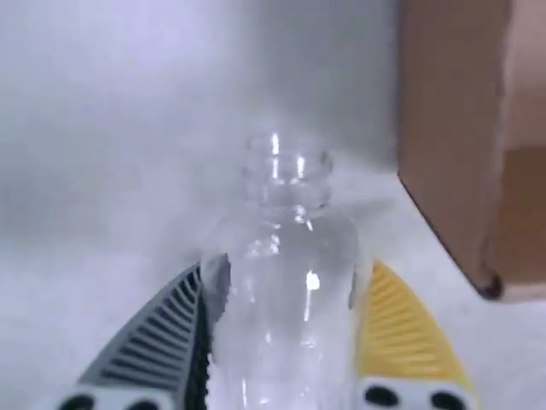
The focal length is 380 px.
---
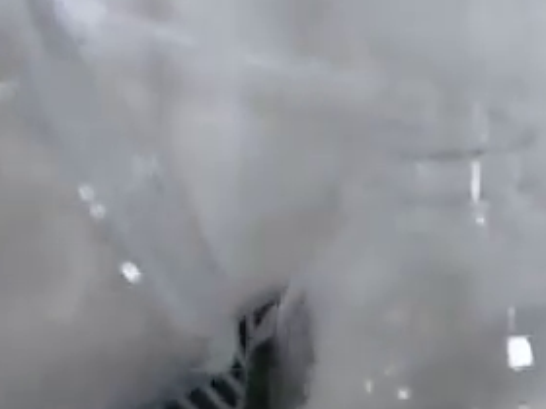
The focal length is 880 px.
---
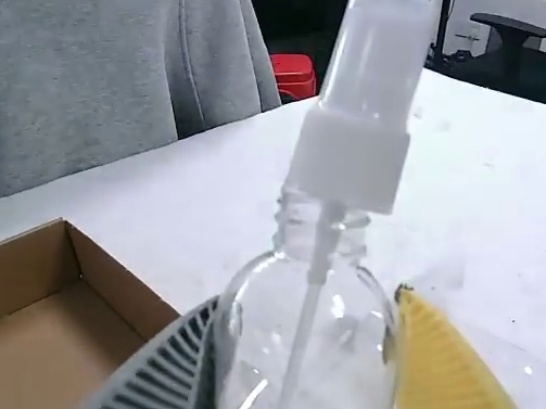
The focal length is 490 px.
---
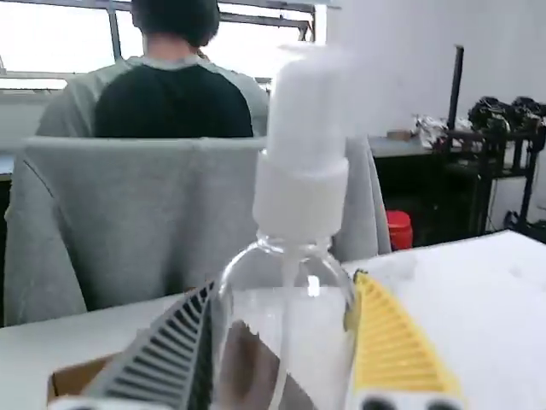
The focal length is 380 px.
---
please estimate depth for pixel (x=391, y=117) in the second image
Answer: 12.8 cm
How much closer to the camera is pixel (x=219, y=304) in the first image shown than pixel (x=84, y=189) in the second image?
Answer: 2.9 cm
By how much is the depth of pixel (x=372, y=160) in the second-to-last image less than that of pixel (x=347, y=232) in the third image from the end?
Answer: 3.5 cm
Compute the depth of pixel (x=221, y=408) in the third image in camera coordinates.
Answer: 10.3 cm
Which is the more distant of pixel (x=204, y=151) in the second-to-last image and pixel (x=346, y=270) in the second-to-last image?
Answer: pixel (x=204, y=151) in the second-to-last image
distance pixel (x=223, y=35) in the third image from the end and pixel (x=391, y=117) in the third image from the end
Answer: 2.7 cm
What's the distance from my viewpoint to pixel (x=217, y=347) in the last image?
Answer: 10.5 cm
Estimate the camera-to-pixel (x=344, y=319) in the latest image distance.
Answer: 10.4 cm
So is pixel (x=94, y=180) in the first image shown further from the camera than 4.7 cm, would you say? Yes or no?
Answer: yes
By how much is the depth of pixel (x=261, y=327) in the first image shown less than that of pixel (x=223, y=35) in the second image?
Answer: 3.5 cm
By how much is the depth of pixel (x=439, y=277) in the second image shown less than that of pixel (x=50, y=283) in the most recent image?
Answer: 36.6 cm
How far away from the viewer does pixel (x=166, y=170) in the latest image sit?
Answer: 48.4 cm
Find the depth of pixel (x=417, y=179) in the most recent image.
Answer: 261.3 cm
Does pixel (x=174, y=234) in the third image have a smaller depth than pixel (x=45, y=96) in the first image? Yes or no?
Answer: no
